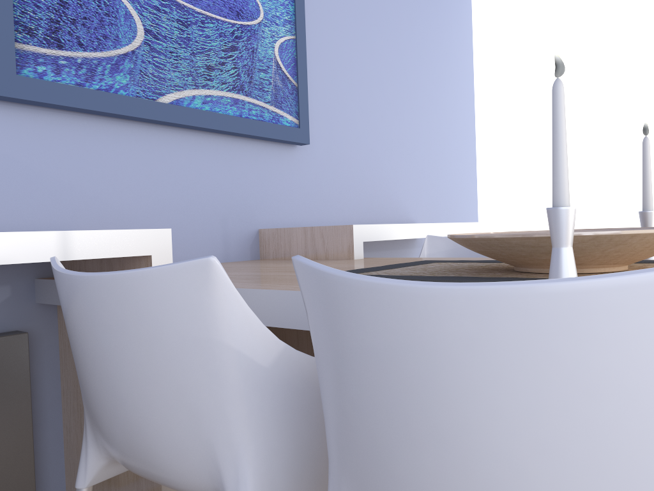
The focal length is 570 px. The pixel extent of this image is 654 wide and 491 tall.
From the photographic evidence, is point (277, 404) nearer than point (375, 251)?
Yes

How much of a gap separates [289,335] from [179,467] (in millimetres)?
1348

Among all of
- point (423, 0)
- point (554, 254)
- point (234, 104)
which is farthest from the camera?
point (423, 0)

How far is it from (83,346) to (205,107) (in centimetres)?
125

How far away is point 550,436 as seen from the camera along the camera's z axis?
458 millimetres

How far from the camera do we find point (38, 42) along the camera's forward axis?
152 cm

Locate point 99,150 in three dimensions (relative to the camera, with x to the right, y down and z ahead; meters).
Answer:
(-0.69, -0.29, 1.73)

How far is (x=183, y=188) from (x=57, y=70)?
0.56 meters

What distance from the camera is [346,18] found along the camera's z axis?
276 centimetres

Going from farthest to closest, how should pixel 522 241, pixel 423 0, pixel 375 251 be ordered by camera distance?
pixel 423 0 → pixel 375 251 → pixel 522 241

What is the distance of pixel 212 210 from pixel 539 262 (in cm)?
130

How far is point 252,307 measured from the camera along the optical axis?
1047mm

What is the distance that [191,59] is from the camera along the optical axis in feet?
6.30

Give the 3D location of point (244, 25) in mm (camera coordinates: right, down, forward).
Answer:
(-307, -821, 2121)

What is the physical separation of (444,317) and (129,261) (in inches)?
42.5

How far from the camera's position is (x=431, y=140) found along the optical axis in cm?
344

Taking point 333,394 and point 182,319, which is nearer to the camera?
point 333,394

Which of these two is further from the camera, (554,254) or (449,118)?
(449,118)

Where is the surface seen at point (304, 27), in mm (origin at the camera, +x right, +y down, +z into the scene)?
(-93, -922, 2395)

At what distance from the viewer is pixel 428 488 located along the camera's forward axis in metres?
0.54

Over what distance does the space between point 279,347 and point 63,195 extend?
110 cm

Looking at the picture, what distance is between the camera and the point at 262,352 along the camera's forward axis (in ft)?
2.66

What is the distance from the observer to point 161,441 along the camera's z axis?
834mm
